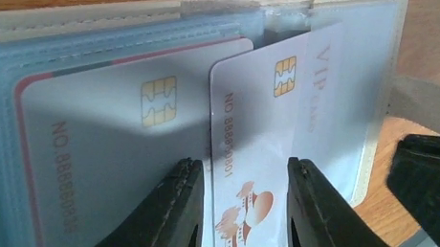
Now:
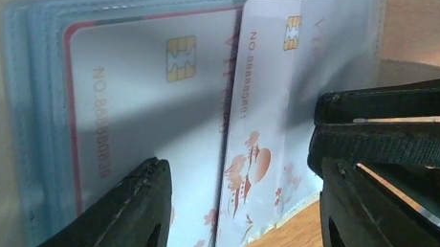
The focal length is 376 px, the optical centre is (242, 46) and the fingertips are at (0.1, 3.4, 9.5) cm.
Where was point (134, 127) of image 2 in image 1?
[104, 180]
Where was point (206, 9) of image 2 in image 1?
[188, 45]
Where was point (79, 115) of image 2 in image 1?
[38, 173]
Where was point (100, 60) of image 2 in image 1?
[60, 114]
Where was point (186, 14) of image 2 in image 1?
[163, 54]
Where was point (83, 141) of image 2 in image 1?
[44, 198]
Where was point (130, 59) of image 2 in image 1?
[97, 109]
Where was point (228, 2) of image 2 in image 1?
[215, 35]
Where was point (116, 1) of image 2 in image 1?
[81, 44]
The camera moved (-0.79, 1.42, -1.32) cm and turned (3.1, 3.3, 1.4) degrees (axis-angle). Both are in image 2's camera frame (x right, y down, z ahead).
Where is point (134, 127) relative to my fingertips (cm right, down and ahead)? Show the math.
Same point in image 1: (104, 180)
Lens distortion: small
Corrected for the turn = (104, 180) rotated by (-3.1, -3.3, -1.4) degrees = (79, 211)
Shift in y = 211 − 127 = 84 px
Pixels from centre = 211 − 46 = 165 px
Depth = (focal length × move down − pixels from centre × move ahead) / shift = (376 × 1.42 − 165 × (-1.32)) / 84 = (533.92 − (-217.8)) / 84 = 751.72 / 84 = 8.9 cm
Right of the camera = (x − centre x) × depth / focal length = (134 − 242) × 8.9 / 376 = -2.6 cm
Down from the camera = (y − centre y) × depth / focal length = (127 − 46) × 8.9 / 376 = 1.9 cm
From the fingertips = (right, down, depth) − fingertips = (-2.6, 1.9, 8.9) − (0.1, 3.4, 9.5) = (-2.7, -1.5, -0.6) cm
Would closing now pinch that exact spot? maybe
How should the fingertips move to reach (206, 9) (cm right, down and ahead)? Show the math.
Same point in image 1: (188, 45)
Lens distortion: small
Corrected for the turn = (188, 45) rotated by (-3.1, -3.3, -1.4) degrees = (166, 67)
Shift in y = 67 − 9 = 58 px
Pixels from centre = 67 − 46 = 21 px
Depth = (focal length × move down − pixels from centre × move ahead) / shift = (376 × 1.42 − 21 × (-1.32)) / 58 = (533.92 − (-27.72)) / 58 = 561.64 / 58 = 9.7 cm
Right of the camera = (x − centre x) × depth / focal length = (206 − 242) × 9.7 / 376 = -0.9 cm
Down from the camera = (y − centre y) × depth / focal length = (9 − 46) × 9.7 / 376 = -1.0 cm
From the fingertips = (right, down, depth) − fingertips = (-0.9, -1.0, 9.7) − (0.1, 3.4, 9.5) = (-1.0, -4.4, 0.2) cm
Would closing now pinch that exact spot? no
